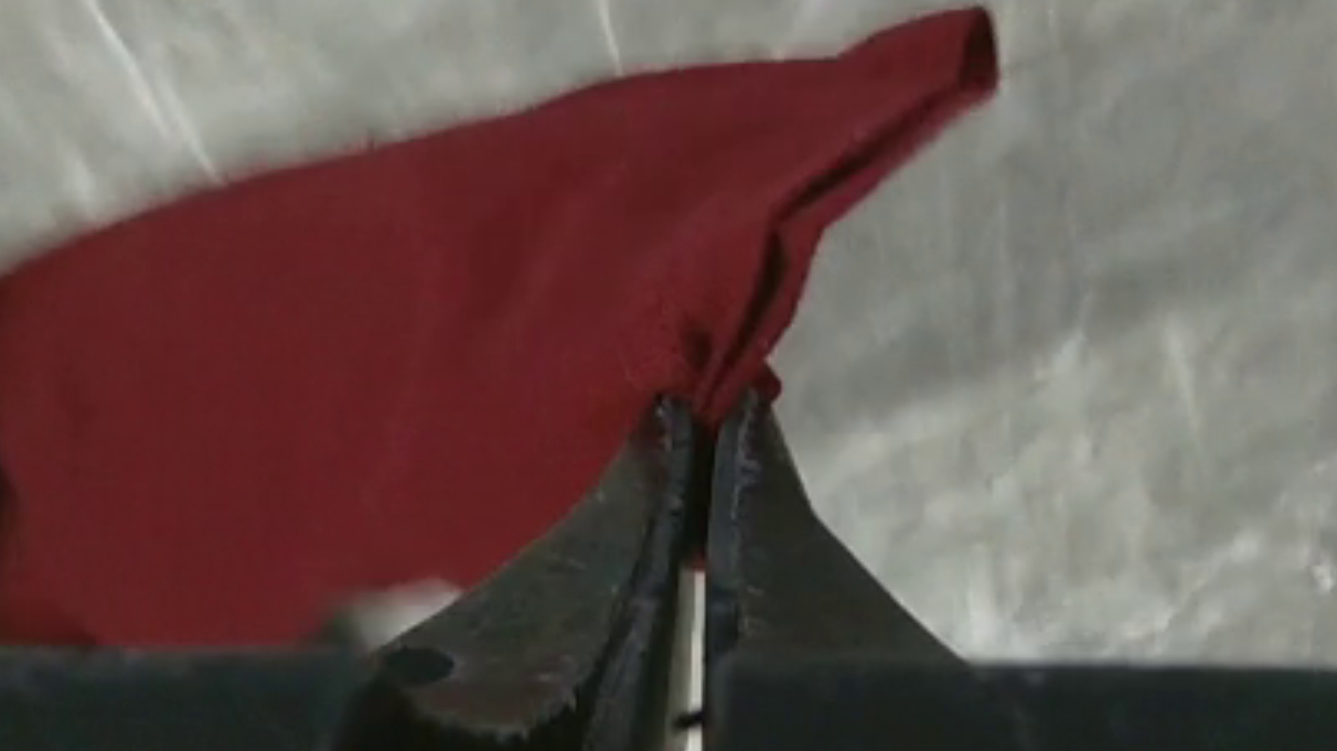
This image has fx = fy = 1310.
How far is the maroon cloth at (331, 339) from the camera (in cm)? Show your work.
Physical span ≈ 13.3 cm
Opposite edges: (283, 169), (400, 580)
Span in the image = √((400 - 283)² + (580 - 169)²) = 427 px
Depth = focal length · physical span / span in the image = 1310 · 13.3 / 427 = 40.8 cm
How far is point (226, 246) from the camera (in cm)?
41.6
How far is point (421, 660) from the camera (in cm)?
7.5
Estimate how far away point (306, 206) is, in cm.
40.7
